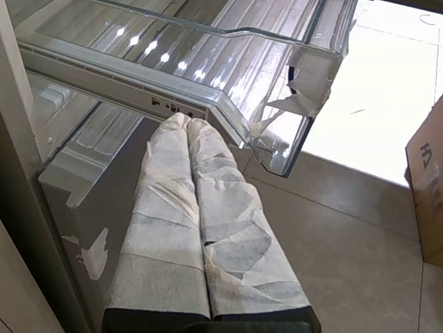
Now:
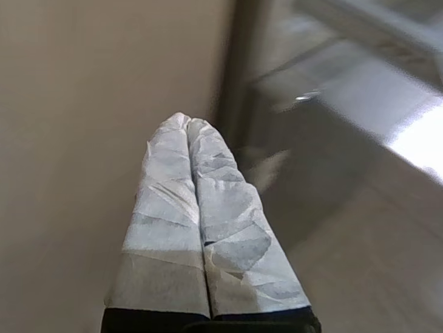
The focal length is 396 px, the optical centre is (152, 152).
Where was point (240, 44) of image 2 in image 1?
hidden
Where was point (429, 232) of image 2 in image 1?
[356, 217]
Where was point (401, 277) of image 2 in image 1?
[336, 268]
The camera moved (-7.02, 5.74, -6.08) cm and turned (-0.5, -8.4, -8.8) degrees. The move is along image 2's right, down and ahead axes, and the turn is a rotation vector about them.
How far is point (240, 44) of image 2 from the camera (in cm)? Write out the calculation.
In image 1: hidden, so can't triangulate
Estimated depth ≈ 59.4 cm
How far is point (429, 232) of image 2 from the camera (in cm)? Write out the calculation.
In image 1: (356, 217)
Lens distortion: too large to triangulate
Estimated depth ≈ 114.1 cm
